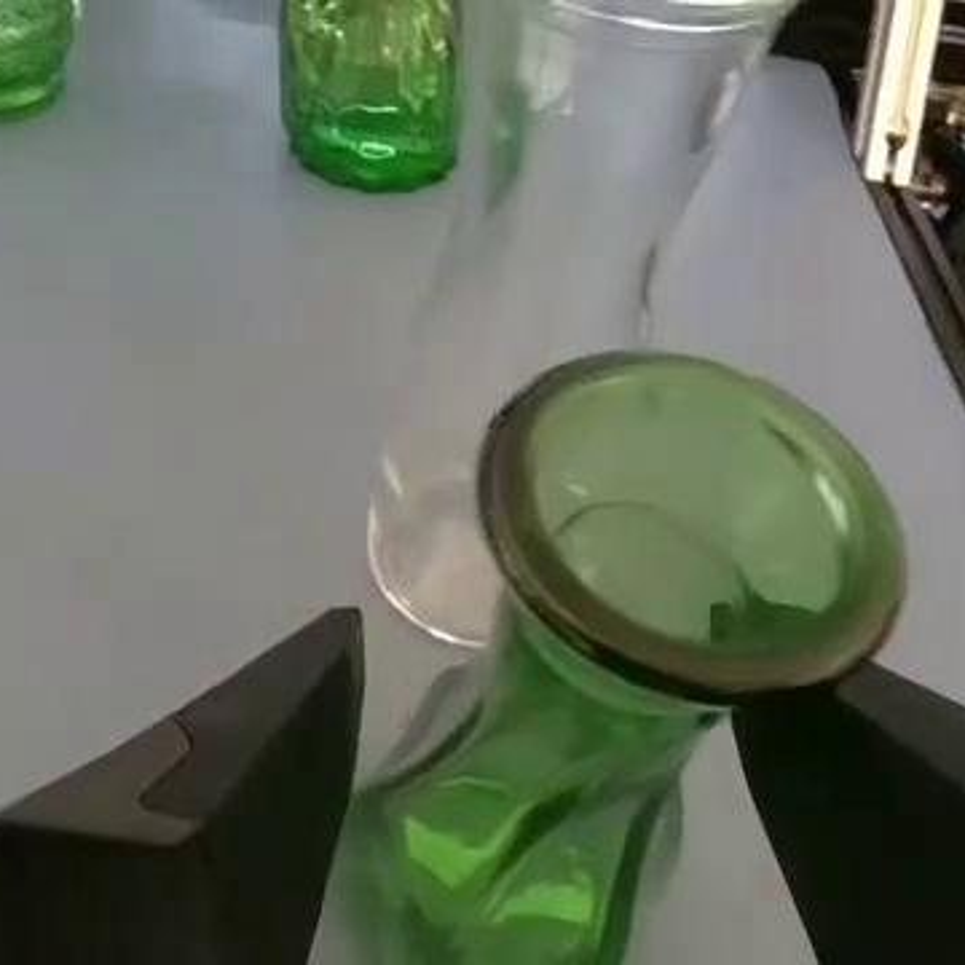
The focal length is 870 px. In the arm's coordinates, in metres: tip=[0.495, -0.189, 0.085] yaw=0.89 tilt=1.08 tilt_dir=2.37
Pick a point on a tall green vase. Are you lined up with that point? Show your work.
Tall green vase: pixel (628, 668)
Going straight down, the gripper lands at: (540, 642)
Error right in the picture ~ -0.001 m
Error up in the picture ~ -0.020 m
Picture right, in the arm's axes = (cos(yaw), sin(yaw)) = (cos(0.89), sin(0.89)) = (0.629, 0.777)
Picture up, in the arm's axes = (-sin(yaw), cos(yaw)) = (-0.777, 0.629)
Move = error right * picture right + error up * picture up = -0.001 * (0.629, 0.777) + (-0.020) * (-0.777, 0.629) = (0.015, -0.013) m
New position = tip + move = (0.495, -0.189) + (0.015, -0.013) = (0.510, -0.202) m
Length of the move = sqrt(0.015**2 + (-0.013)**2) = 0.01985 m
Lined up (within 0.02 m)? 0.01985 < 0.02, so yes
